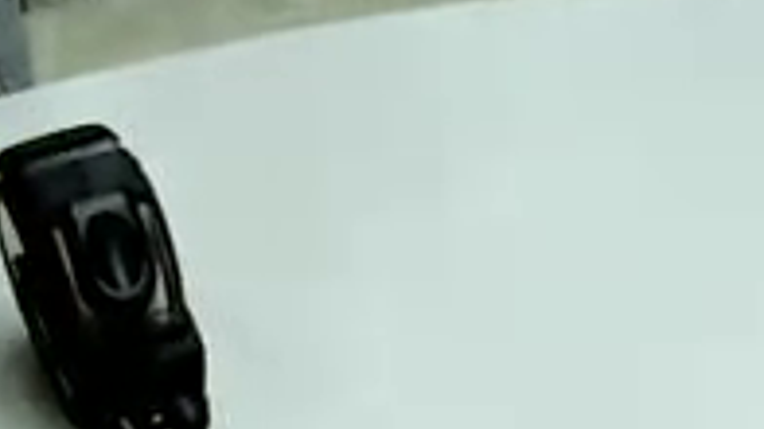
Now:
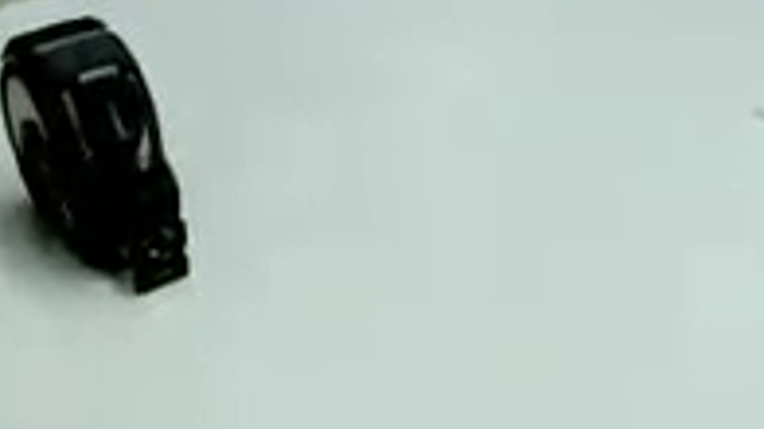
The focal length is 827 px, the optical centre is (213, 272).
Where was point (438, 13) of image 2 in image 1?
[520, 110]
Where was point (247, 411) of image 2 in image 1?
out of view
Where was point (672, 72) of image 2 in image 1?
out of view
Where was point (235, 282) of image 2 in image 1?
out of view
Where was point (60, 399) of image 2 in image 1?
out of view
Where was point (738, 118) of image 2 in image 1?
out of view
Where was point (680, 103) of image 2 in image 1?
out of view
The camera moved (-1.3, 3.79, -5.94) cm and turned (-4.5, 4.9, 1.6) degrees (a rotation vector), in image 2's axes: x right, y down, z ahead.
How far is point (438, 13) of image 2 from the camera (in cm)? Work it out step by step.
Same point in image 1: (520, 110)
Lens distortion: too large to triangulate
Depth: about 52.4 cm
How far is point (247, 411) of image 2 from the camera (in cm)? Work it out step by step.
Same point in image 1: out of view, so can't triangulate
Depth: about 25.4 cm
